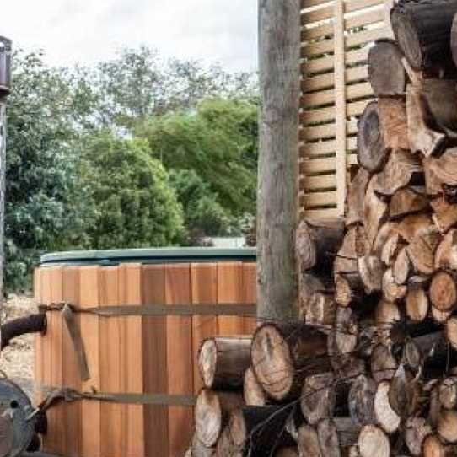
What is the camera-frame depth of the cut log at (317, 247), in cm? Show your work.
Opposite edges: (319, 217), (319, 271)
Physical size across the line of sight ~ 18.0 cm
Size in pixels = 271 - 217 = 54 px
Focal length ~ 1220 px
Distance from the camera = focal length * physical size / size in pixels = 1220 * 18.0 / 54 = 406.7 cm
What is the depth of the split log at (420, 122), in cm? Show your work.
Opposite edges: (406, 88), (439, 146)
Physical size across the line of sight ~ 19.1 cm
Size in pixels = sqrt((439 - 406)**2 + (146 - 88)**2) = 67 px
Distance from the camera = focal length * physical size / size in pixels = 1220 * 19.1 / 67 = 347.8 cm
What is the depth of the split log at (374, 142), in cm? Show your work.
Opposite edges: (370, 102), (373, 173)
Physical size across the line of sight ~ 22.0 cm
Size in pixels = sqrt((373 - 370)**2 + (173 - 102)**2) = 71 px
Distance from the camera = focal length * physical size / size in pixels = 1220 * 22.0 / 71 = 378.0 cm
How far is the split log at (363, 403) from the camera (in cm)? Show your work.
Opposite edges: (362, 374), (361, 426)
Physical size across the line of sight ~ 15.5 cm
Size in pixels = sqrt((362 - 361)**2 + (426 - 374)**2) = 52 px
Distance from the camera = focal length * physical size / size in pixels = 1220 * 15.5 / 52 = 363.7 cm
